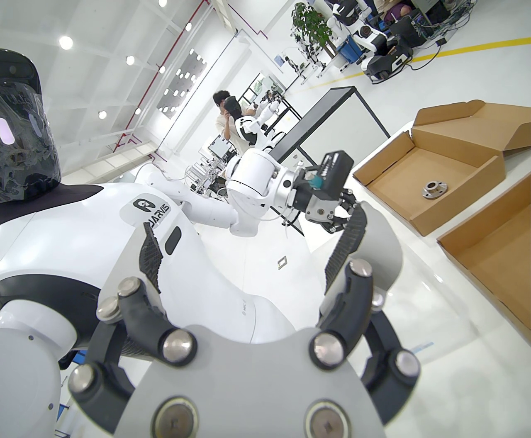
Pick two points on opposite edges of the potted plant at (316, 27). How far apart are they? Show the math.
Real size: about 48.6 cm
Edges: (308, 42), (323, 16)
Size in the image = sqrt((323 - 308)^2 + (42 - 16)^2) = 30 px
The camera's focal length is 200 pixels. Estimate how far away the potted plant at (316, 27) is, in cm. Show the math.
Distance = focal length * real size / size in the image = 200 * 48.6 / 30 = 324.0 cm
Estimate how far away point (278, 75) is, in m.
4.571
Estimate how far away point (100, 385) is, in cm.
5.3
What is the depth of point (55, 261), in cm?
23.7
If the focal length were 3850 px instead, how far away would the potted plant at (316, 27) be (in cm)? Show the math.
Distance = focal length * real size / size in the image = 3850 * 48.6 / 30 = 6237.0 cm
